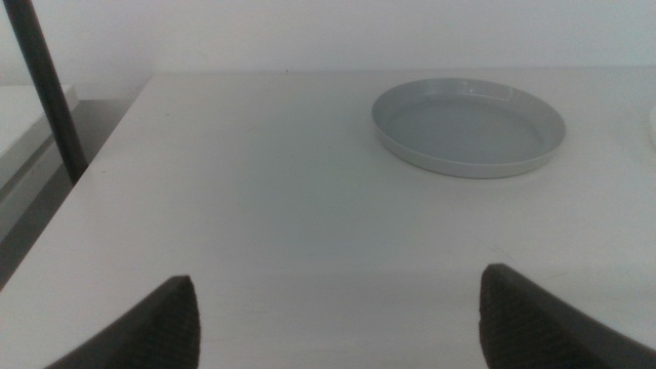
How far forward, along the gripper's axis, is the dark slanted pole from the tips of the jaws? -> 0.303 m
Operator check: the dark slanted pole left or right of TCP? -> left
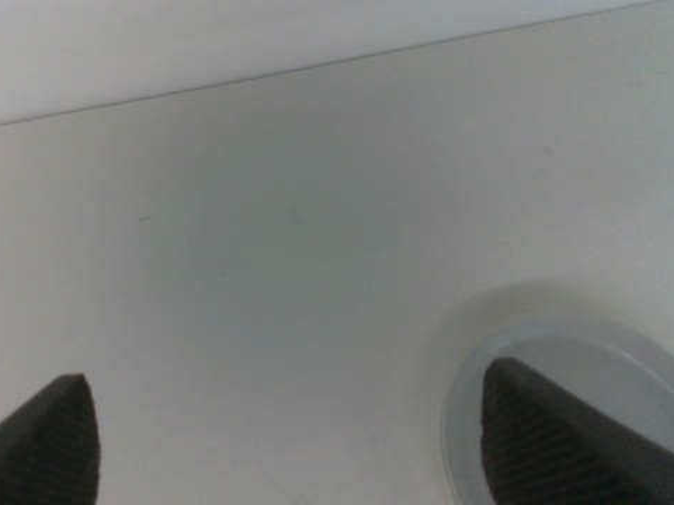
How far forward, along the gripper's axis, is the bowl at (625,372) from the tips of the jaws? -> 0.276 m
Operator check: the bowl at (625,372) left or right of TCP? -> right
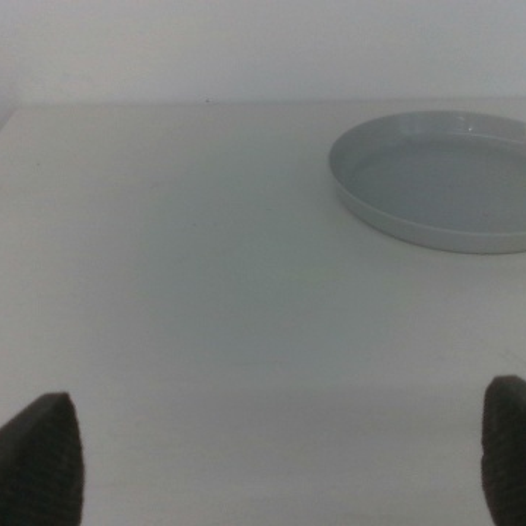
How far forward, along the gripper's axis, is the grey bowl at (466,178) from the tips of the jaws? -> 0.375 m
Operator check: the grey bowl at (466,178) left or right of TCP? -> right
